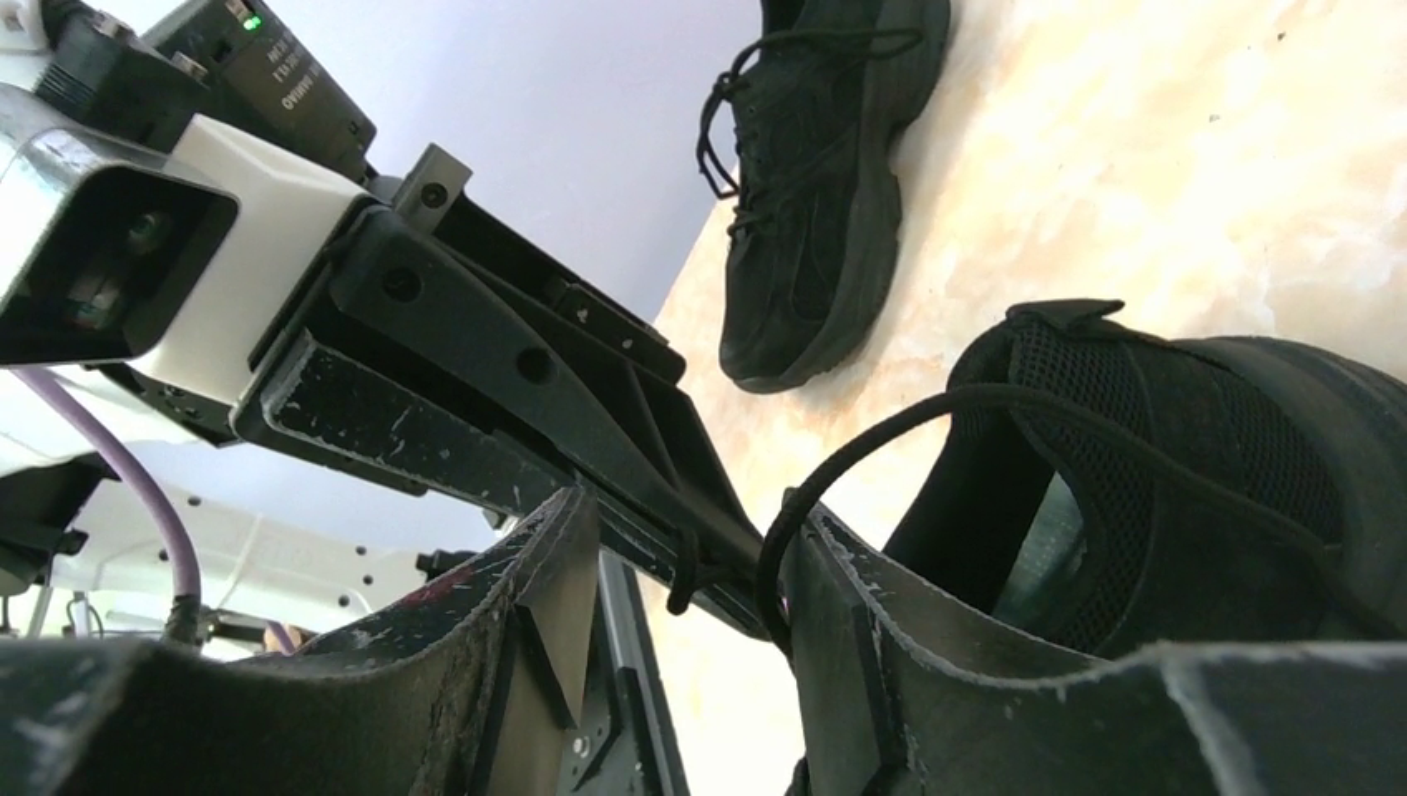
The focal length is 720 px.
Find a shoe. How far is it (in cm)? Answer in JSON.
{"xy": [833, 92], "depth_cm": 39.9}
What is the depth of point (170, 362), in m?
0.15
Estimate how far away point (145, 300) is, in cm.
14.5
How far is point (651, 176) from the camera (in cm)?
72.5
